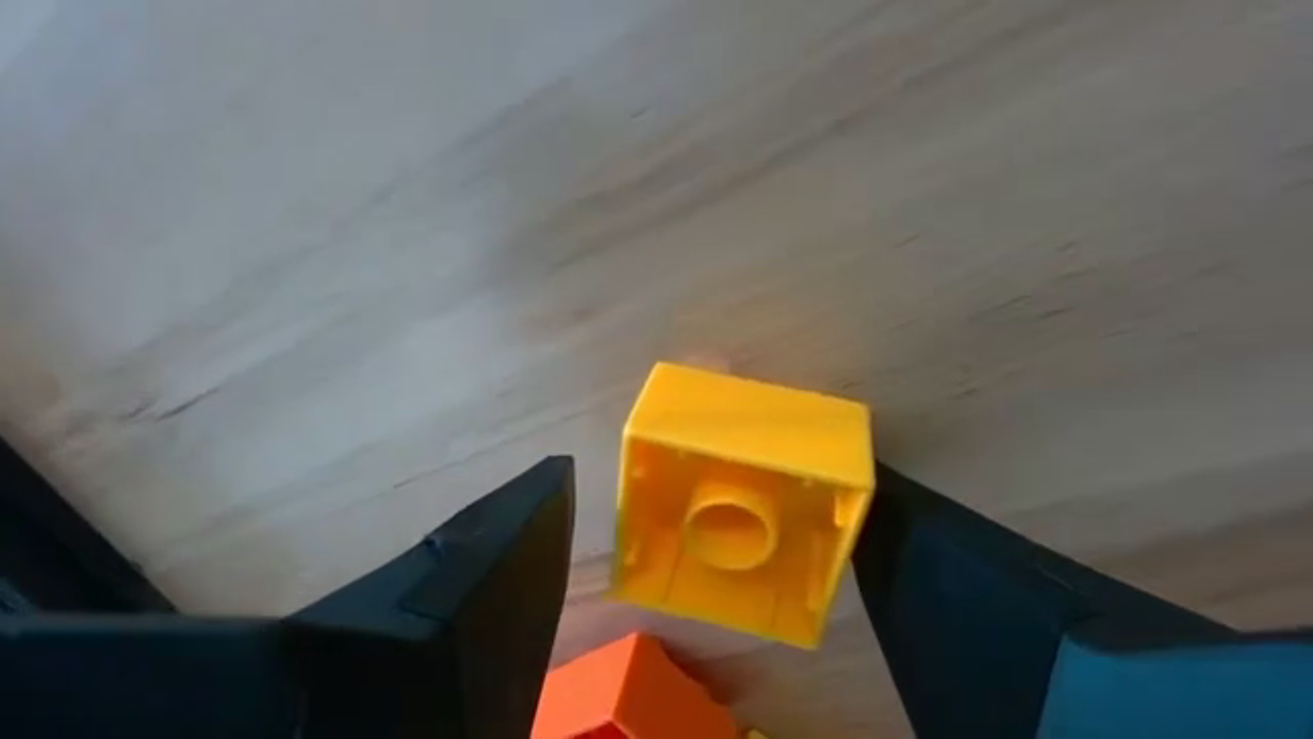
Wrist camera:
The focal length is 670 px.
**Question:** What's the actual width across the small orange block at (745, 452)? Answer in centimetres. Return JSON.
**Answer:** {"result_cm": 3}

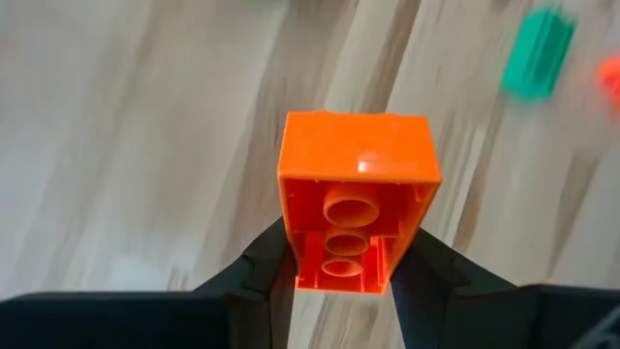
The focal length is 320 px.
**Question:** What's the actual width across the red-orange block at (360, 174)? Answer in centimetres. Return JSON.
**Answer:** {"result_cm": 3}

